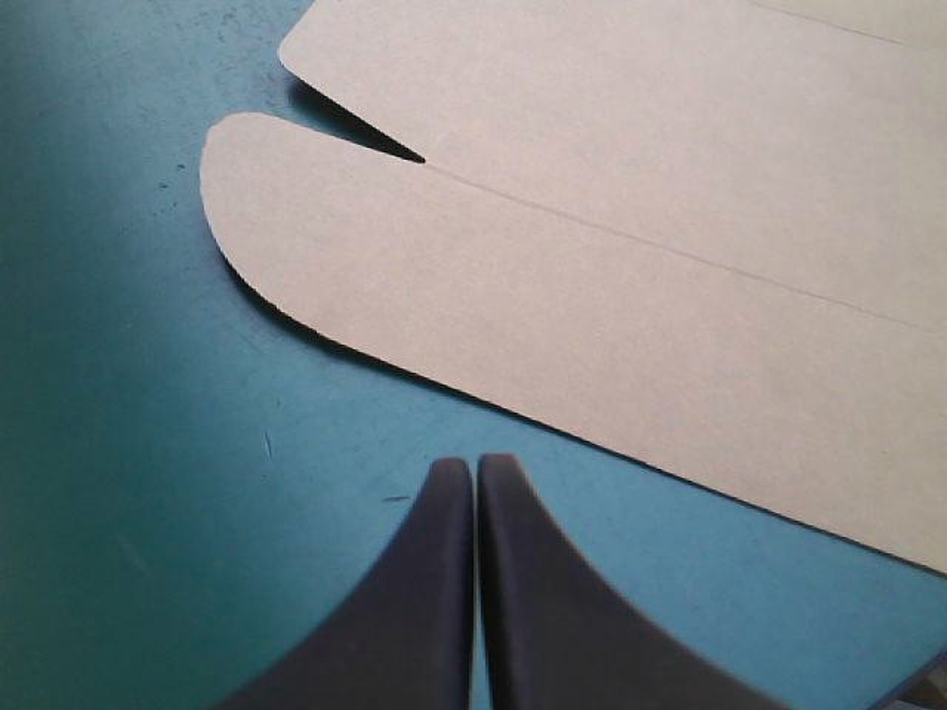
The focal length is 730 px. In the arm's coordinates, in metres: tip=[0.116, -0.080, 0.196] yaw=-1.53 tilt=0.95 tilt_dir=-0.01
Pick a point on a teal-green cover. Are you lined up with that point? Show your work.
Teal-green cover: at (120, 444)
Where the gripper would land, going straight down: (448, 657)
Error right in the picture ≈ -0.116 m
Error up in the picture ≈ 0.071 m
Picture right, in the arm's axes = (cos(yaw), sin(yaw)) = (cos(-1.53), sin(-1.53)) = (0.041, -0.999)
Picture up, in the arm's axes = (-sin(yaw), cos(yaw)) = (0.999, 0.041)
Move = error right * picture right + error up * picture up = -0.116 * (0.041, -0.999) + 0.071 * (0.999, 0.041) = (0.066, 0.119) m
Goal = tip + move = (0.116, -0.080) + (0.066, 0.119) = (0.182, 0.039) m
Length of the move = sqrt(0.066^2 + 0.119^2) = 0.136 m
Lined up (within 0.02 m)? 0.136 >= 0.02, so no
